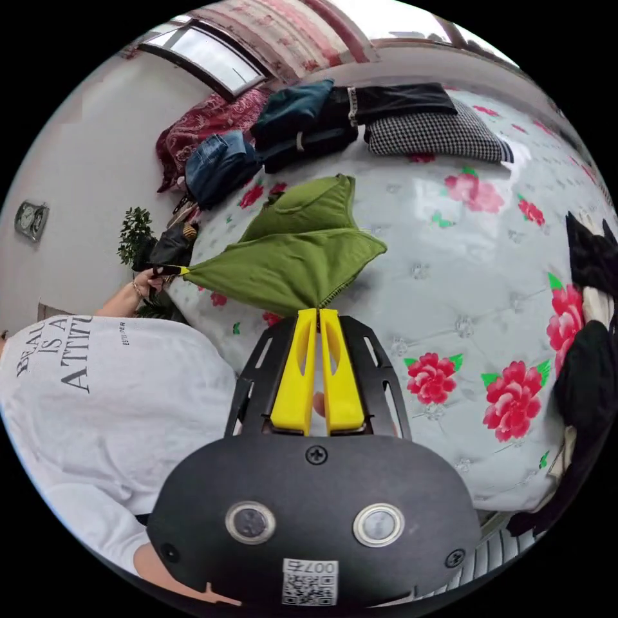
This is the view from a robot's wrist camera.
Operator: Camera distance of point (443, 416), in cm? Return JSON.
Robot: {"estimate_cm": 20.7}
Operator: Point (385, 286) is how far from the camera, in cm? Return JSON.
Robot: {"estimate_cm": 30.4}
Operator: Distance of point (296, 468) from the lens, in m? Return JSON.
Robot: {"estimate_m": 0.041}
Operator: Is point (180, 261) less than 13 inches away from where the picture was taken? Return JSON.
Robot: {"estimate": false}
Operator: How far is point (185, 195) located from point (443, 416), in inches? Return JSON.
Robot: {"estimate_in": 78.6}
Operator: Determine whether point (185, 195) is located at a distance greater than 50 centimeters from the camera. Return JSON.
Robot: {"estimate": true}
